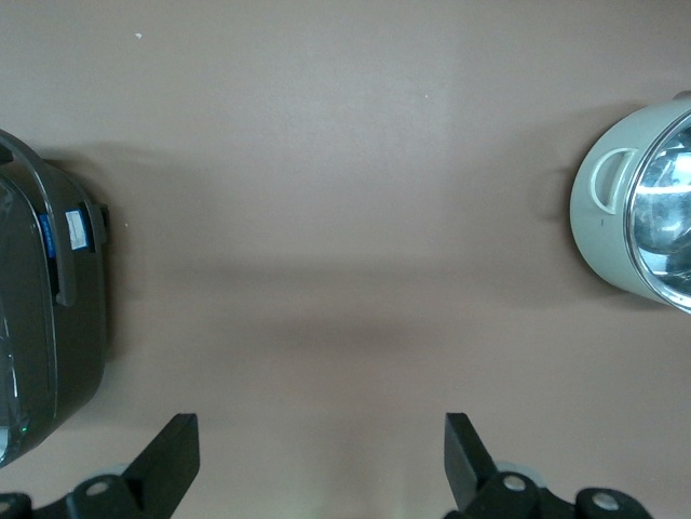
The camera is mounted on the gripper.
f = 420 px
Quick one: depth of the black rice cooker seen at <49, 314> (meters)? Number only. 0.456
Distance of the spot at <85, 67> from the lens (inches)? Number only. 21.2
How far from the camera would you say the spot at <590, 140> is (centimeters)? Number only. 55.1
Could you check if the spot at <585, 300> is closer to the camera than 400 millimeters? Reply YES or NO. NO
